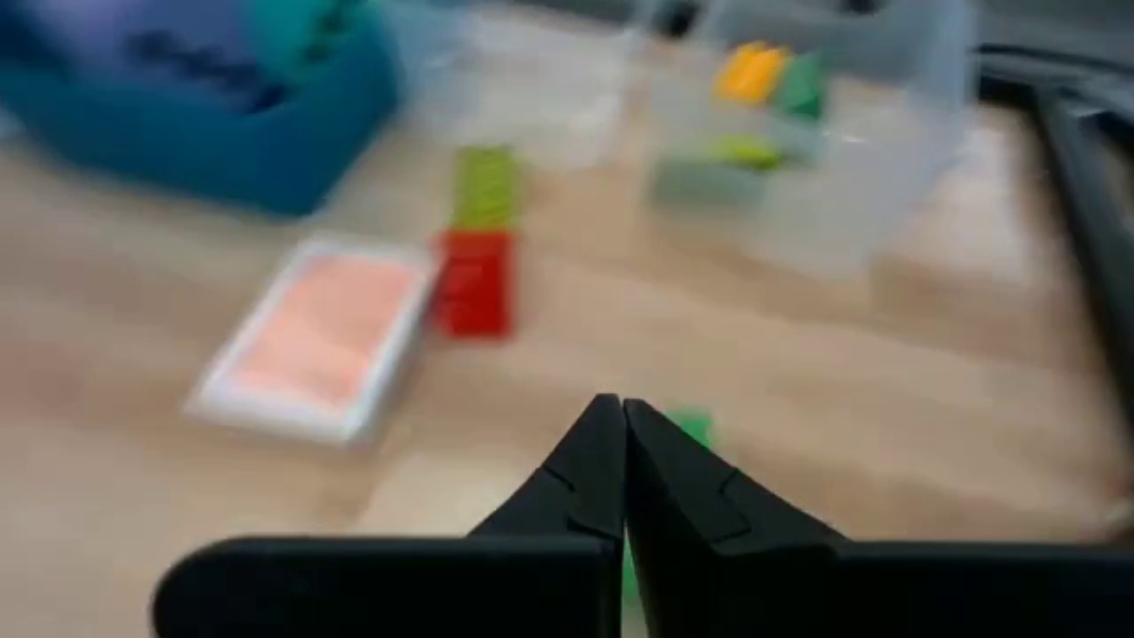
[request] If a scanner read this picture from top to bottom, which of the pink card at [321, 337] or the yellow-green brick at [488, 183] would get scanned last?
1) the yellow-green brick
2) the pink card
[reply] 2
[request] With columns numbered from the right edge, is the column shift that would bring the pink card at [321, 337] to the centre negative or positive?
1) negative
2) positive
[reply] 1
